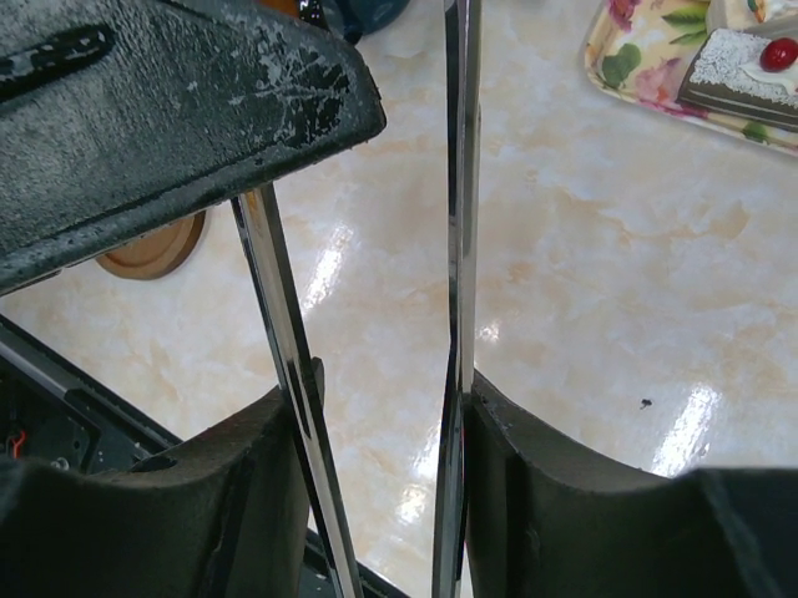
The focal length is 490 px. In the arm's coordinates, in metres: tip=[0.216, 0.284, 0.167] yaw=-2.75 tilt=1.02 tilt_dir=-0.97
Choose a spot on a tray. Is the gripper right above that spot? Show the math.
Tray: pixel (644, 42)
Where the gripper would land: (470, 363)
Error right in the image: about 0.102 m
Error up in the image: about 0.179 m
Image right, in the arm's axes = (cos(yaw), sin(yaw)) = (cos(-2.75), sin(-2.75)) = (-0.924, -0.382)
Image up, in the arm's axes = (-sin(yaw), cos(yaw)) = (0.382, -0.924)
Move = error right * image right + error up * image up = 0.102 * (-0.924, -0.382) + 0.179 * (0.382, -0.924) = (-0.026, -0.204) m
Goal = tip + move = (0.216, 0.284) + (-0.026, -0.204) = (0.190, 0.080) m
Length of the move = sqrt((-0.026)^2 + (-0.204)^2) = 0.206 m
Lined up (within 0.02 m)? 0.206 >= 0.02, so no
